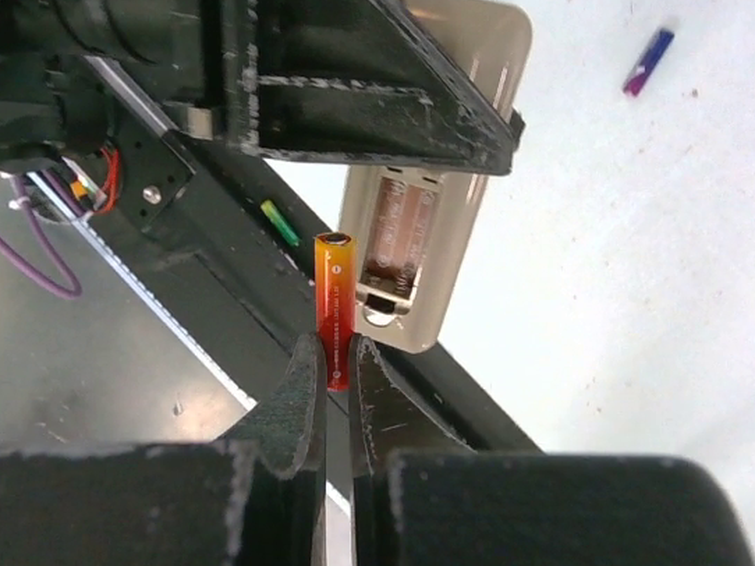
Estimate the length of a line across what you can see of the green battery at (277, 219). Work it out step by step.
True span ≈ 4.4 cm
Endpoints: (264, 203), (297, 244)
Span in the image = √((297 - 264)² + (244 - 203)²) = 53 px
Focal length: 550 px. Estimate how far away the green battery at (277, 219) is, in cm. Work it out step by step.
Distance = focal length · true span / span in the image = 550 · 4.4 / 53 = 45.7 cm
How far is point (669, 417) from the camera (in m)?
0.408
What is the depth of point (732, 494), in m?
0.408
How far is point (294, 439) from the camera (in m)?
0.078
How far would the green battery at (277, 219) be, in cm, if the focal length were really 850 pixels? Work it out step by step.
Distance = focal length · true span / span in the image = 850 · 4.4 / 53 = 70.6 cm
